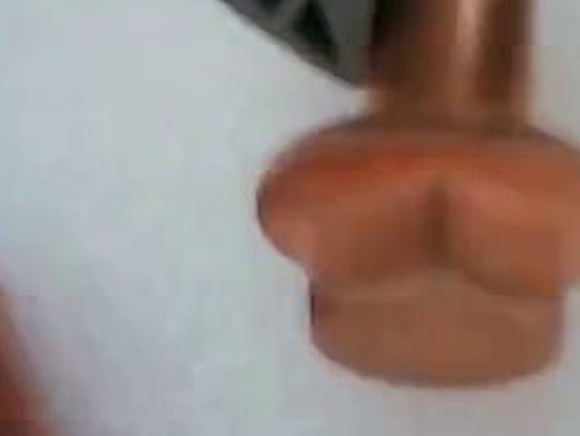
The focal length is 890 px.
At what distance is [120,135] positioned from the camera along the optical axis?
0.126 meters

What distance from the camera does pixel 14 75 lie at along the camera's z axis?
4.82 inches

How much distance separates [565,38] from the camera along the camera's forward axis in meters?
0.120

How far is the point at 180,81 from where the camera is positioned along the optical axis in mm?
123

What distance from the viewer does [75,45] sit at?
4.77 inches

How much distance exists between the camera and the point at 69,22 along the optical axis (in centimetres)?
12.0

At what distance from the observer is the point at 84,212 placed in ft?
0.431

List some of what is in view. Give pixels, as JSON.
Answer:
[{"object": "copper bolt", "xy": [448, 235]}]

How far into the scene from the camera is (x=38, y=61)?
12.2 cm
